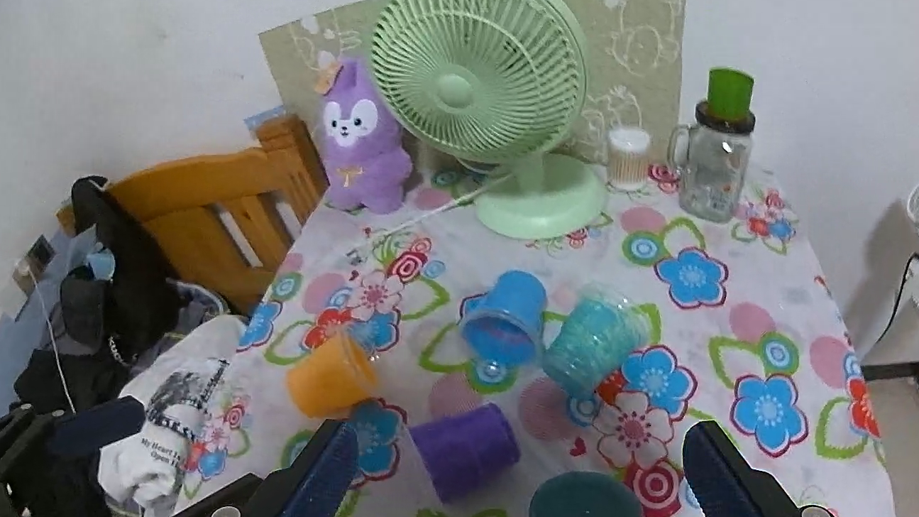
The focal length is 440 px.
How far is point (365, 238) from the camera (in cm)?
56.4
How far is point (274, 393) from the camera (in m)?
0.415
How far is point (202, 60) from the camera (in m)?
0.493
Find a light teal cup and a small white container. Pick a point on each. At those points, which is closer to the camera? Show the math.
Light teal cup: pixel (591, 342), depth ≈ 35.1 cm
Small white container: pixel (630, 158), depth ≈ 52.7 cm
Depths: 35.1 < 52.7
Closer to the camera: light teal cup
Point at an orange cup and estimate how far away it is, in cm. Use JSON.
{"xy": [332, 378], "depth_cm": 35.7}
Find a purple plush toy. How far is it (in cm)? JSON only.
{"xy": [364, 147], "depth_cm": 52.7}
